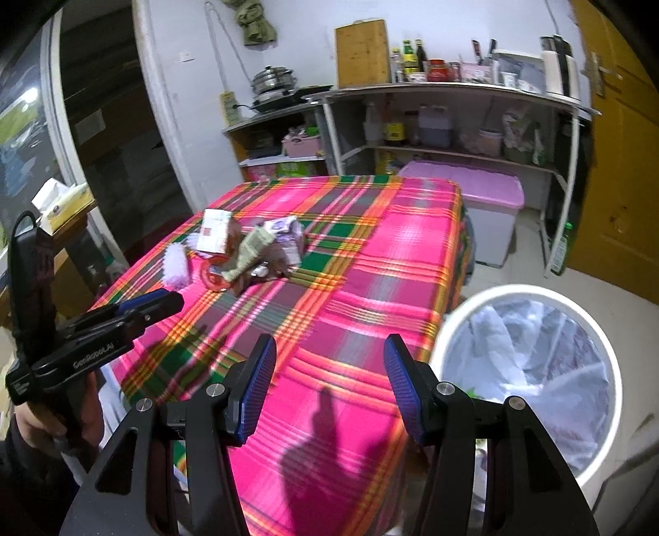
The white bin at (x=531, y=370) — depth? In cm, please. Return JSON.
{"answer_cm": 26.2}

What is the distance between the camera and the pink-lidded box at (x=486, y=194)? In cm, please. Return JSON.
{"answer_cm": 74.4}

Pick the farther one: pixel (x=363, y=97) or pixel (x=431, y=273). Return JSON.
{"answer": "pixel (x=363, y=97)"}

what's the real distance pixel (x=468, y=365) to the white bin at (x=531, y=370)
In cm, please. Return JSON.
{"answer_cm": 13.3}

Do you think pixel (x=190, y=130) or pixel (x=251, y=100) is closer to the camera? Return JSON.
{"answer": "pixel (x=190, y=130)"}

